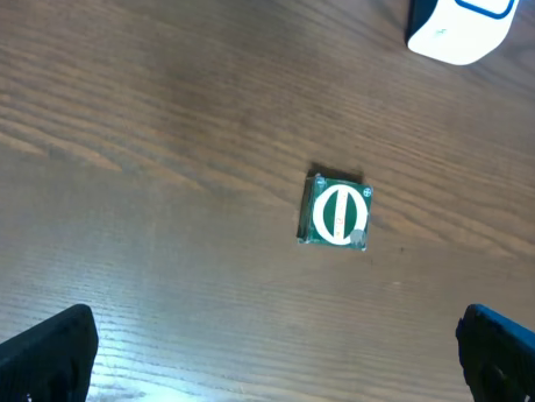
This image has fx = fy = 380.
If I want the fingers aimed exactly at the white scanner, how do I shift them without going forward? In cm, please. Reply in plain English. Shift it 18.0 cm to the right and 7.1 cm up.
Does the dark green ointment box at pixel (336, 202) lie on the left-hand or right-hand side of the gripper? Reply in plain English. That's right.
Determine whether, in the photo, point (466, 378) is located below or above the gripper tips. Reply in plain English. Point (466, 378) appears below the gripper tips in the photo.
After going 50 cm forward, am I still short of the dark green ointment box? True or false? False.
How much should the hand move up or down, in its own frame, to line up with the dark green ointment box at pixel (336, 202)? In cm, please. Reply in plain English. For the arm to point straight at the dark green ointment box at pixel (336, 202), its up/down shift in the tool frame is 9.3 cm down.
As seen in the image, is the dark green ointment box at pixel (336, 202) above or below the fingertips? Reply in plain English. The dark green ointment box at pixel (336, 202) appears above the fingertips in the image.
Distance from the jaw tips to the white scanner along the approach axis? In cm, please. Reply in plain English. Approximately 33.2 cm.
